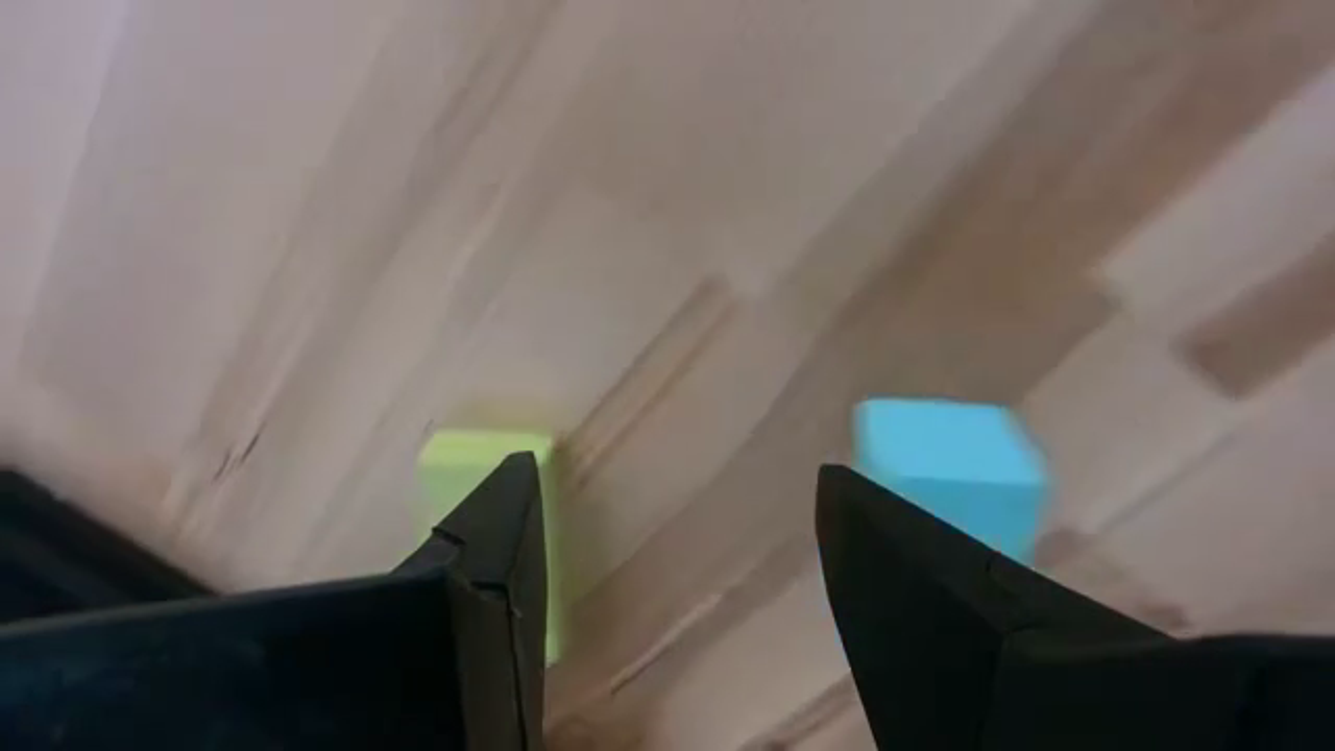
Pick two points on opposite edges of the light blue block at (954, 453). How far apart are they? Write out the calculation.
Real span ≈ 3.8 cm
Edge pixels: (864, 403), (1046, 504)
Span in the image = √((1046 - 864)² + (504 - 403)²) = 208 px
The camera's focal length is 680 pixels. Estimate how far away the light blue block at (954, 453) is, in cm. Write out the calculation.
Distance = focal length · real span / span in the image = 680 · 3.8 / 208 = 12.4 cm
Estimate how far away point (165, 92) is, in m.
0.13
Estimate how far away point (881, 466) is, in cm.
12.5
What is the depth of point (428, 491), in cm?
14.9
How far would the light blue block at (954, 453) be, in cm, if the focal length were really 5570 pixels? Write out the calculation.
Distance = focal length · real span / span in the image = 5570 · 3.8 / 208 = 101.8 cm
